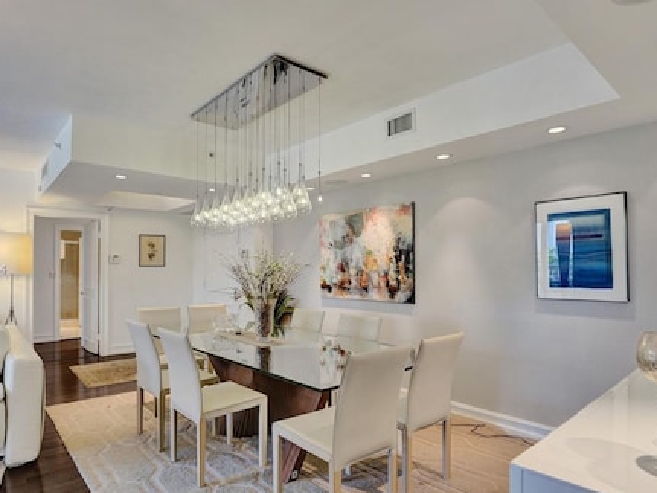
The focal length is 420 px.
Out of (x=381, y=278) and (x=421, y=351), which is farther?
(x=381, y=278)

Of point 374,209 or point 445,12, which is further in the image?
point 374,209

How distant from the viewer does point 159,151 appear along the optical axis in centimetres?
391

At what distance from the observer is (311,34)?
242 centimetres

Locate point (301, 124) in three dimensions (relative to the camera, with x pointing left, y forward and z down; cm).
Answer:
(27, 391, -111)

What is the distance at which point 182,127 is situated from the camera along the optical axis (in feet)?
12.7

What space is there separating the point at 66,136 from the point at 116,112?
615 millimetres

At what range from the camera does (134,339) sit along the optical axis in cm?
298

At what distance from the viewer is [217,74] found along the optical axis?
284 centimetres

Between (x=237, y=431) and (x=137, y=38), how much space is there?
2762 mm

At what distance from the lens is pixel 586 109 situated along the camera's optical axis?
2665 millimetres

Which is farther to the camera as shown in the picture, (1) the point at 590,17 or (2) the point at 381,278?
(2) the point at 381,278

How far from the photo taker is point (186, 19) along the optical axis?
2227 millimetres

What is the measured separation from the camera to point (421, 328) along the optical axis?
13.3 ft

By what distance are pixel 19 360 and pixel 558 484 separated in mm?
3026

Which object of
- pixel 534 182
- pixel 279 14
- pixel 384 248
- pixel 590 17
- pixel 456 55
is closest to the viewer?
pixel 590 17

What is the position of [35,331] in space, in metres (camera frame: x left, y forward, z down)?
(5.29, 7.09, 1.55)

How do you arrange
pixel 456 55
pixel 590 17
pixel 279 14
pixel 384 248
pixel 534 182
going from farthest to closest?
pixel 384 248 → pixel 534 182 → pixel 456 55 → pixel 279 14 → pixel 590 17

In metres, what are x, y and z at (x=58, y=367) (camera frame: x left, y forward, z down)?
(3.65, 5.30, 1.63)

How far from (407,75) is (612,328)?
2.25m

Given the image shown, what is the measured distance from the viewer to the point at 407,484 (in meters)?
2.32

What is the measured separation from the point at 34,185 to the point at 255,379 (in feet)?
14.7

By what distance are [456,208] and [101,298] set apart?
5302 mm
